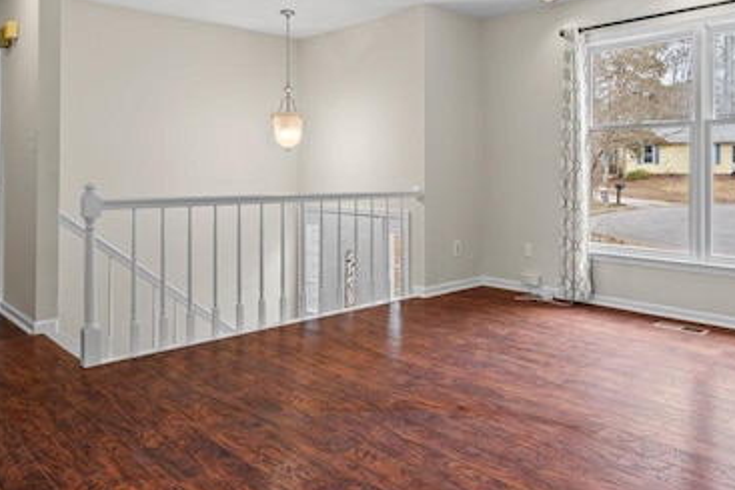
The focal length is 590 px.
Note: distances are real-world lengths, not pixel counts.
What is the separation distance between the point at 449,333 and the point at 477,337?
207 mm

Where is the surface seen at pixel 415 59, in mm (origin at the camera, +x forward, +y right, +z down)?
(5164, 437, -1665)

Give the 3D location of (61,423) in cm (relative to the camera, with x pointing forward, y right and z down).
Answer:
(293, -128, 75)

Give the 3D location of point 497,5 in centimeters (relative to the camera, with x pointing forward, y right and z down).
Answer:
(493, 114, -211)

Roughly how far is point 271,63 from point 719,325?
501 centimetres

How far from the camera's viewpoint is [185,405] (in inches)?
120

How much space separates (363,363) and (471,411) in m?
0.90

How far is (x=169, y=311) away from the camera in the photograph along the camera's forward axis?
6.27 meters

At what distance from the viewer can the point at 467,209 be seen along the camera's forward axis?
217 inches

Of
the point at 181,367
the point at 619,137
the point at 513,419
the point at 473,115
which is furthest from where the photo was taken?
the point at 473,115

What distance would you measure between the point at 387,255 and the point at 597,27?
2.60 meters

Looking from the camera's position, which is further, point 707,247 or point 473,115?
point 473,115

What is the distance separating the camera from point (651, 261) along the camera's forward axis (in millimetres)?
4337

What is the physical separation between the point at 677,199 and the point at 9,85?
5127 mm

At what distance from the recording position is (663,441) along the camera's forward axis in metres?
2.36

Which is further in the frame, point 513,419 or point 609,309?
point 609,309

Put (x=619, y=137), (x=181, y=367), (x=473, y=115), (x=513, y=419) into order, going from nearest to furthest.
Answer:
(x=513, y=419) < (x=181, y=367) < (x=619, y=137) < (x=473, y=115)

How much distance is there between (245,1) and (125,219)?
7.37ft

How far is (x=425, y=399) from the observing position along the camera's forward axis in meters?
2.96

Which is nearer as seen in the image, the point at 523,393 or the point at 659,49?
the point at 523,393

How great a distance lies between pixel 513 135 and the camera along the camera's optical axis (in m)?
5.25

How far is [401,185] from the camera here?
214 inches

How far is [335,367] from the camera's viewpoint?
3487mm
